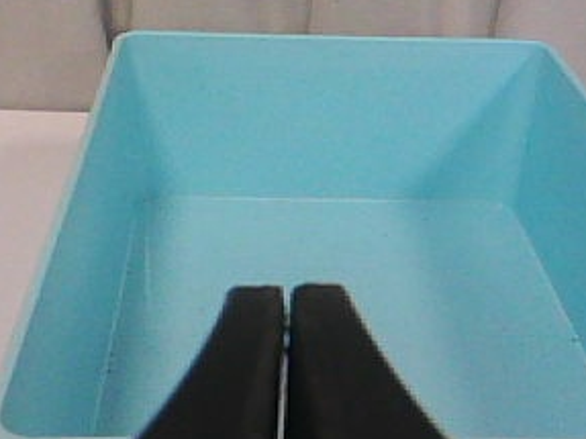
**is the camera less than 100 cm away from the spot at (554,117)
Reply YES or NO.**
YES

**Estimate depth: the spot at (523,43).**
54.4 cm

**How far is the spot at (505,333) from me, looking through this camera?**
48.7 cm

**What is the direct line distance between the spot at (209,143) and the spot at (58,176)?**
10.3 cm

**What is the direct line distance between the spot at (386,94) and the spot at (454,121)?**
4.2 cm

